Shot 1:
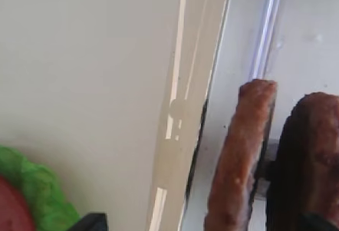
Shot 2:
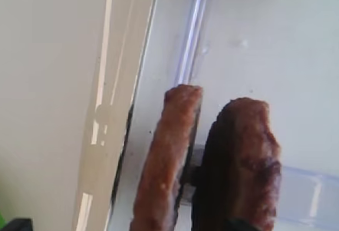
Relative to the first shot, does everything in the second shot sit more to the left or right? Left
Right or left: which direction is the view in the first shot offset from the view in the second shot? Left
